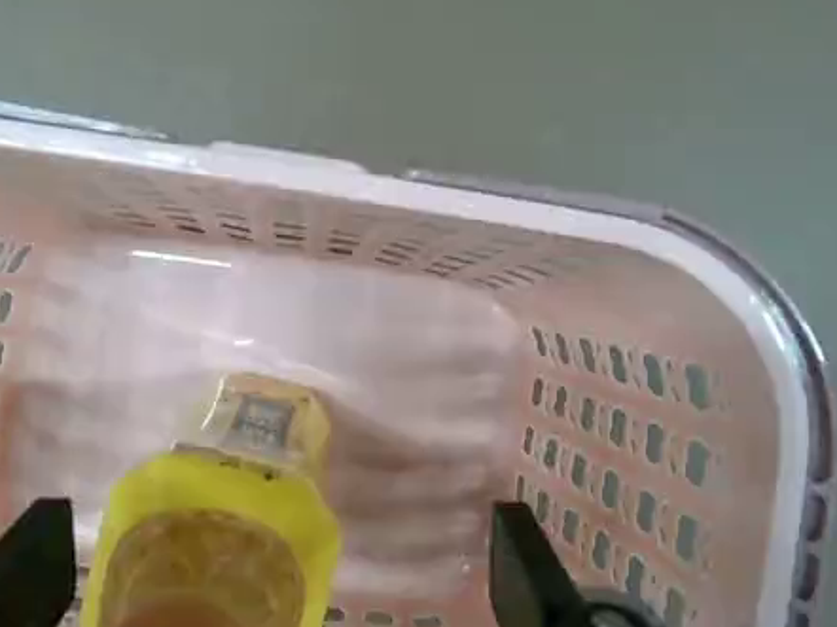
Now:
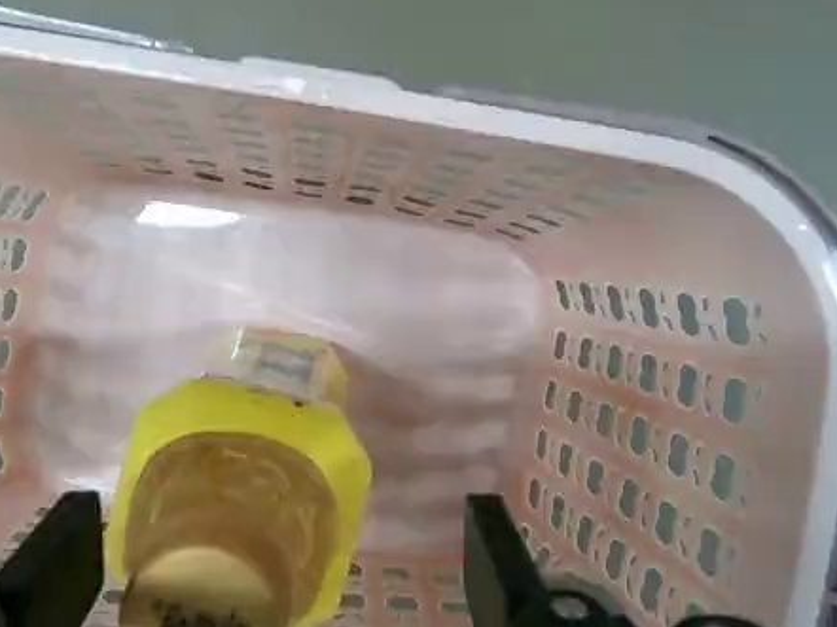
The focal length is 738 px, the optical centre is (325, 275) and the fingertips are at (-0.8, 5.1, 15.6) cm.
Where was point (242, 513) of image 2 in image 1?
[208, 597]
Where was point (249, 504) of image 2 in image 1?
[215, 587]
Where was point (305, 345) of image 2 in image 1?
[286, 395]
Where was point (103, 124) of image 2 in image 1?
[82, 191]
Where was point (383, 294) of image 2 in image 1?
[364, 340]
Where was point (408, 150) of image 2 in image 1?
[377, 220]
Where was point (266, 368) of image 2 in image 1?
[243, 428]
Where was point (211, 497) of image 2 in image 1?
[178, 581]
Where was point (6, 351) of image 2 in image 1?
out of view
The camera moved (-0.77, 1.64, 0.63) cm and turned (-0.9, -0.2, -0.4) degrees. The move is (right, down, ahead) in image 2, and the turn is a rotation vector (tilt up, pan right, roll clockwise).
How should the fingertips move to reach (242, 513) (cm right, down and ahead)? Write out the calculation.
In image 1: (208, 597)
Lens distortion: small
With the camera's turn undone = (208, 597) rotated by (0.9, 0.2, 0.4) degrees = (209, 582)
Parallax in y = 582 - 513 = 69 px
Pixels from centre = 582 - 275 = 307 px
Depth = (focal length * move down - pixels from centre * move ahead) / parallax = (738 * 1.64 - 307 * 0.63) / 69 = (1210.32 - 193.41) / 69 = 1016.91 / 69 = 14.7 cm
Right of the camera = (x - centre x) * depth / focal length = (242 - 325) * 14.7 / 738 = -1.7 cm
Down from the camera = (y - centre y) * depth / focal length = (513 - 275) * 14.7 / 738 = 4.7 cm
Offset = (right, down, depth) - fingertips = (-1.7, 4.7, 14.7) - (-0.8, 5.1, 15.6) = (-0.9, -0.4, -0.9) cm
Would the fingertips close on that exact spot? yes
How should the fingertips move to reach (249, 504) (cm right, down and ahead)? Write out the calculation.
In image 1: (215, 587)
Lens distortion: small
With the camera's turn undone = (215, 587) rotated by (0.9, 0.2, 0.4) degrees = (216, 573)
Parallax in y = 573 - 504 = 69 px
Pixels from centre = 573 - 275 = 298 px
Depth = (focal length * move down - pixels from centre * move ahead) / parallax = (738 * 1.64 - 298 * 0.63) / 69 = (1210.32 - 187.74) / 69 = 1022.58 / 69 = 14.8 cm
Right of the camera = (x - centre x) * depth / focal length = (249 - 325) * 14.8 / 738 = -1.5 cm
Down from the camera = (y - centre y) * depth / focal length = (504 - 275) * 14.8 / 738 = 4.6 cm
Offset = (right, down, depth) - fingertips = (-1.5, 4.6, 14.8) - (-0.8, 5.1, 15.6) = (-0.7, -0.5, -0.8) cm
Would the fingertips close on that exact spot? yes
